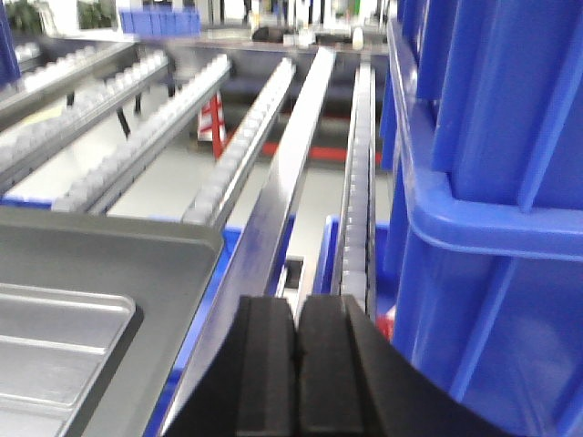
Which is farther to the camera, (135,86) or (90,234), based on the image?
(135,86)

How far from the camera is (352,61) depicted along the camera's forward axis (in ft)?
3.377

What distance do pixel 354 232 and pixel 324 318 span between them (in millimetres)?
381

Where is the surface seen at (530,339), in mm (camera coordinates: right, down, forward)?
(116, 66, 221)

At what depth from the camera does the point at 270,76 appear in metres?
1.057

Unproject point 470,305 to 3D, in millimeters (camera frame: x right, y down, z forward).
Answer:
(87, 49, 219)

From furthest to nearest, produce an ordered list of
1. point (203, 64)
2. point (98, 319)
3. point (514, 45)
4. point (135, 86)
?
point (203, 64) → point (135, 86) → point (98, 319) → point (514, 45)

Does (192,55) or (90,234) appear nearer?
(90,234)

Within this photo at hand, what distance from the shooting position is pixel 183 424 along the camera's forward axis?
66mm

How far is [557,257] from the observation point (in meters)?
0.181

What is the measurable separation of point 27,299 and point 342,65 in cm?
83.4

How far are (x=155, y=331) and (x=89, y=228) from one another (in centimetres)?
15.7

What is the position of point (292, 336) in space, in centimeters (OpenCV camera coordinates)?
(0.0, 2.8, 9.4)

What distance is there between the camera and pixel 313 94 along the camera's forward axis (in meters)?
0.829

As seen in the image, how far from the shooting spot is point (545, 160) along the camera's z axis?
0.174 m

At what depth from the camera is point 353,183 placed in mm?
578

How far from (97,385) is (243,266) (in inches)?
5.62

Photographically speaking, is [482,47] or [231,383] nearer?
[231,383]

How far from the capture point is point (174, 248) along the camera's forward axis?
40.8 centimetres

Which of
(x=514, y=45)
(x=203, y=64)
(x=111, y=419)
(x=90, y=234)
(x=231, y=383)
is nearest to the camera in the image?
(x=231, y=383)

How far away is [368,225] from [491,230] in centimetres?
31.4

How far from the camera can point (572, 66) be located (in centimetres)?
15.9

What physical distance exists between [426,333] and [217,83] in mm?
839
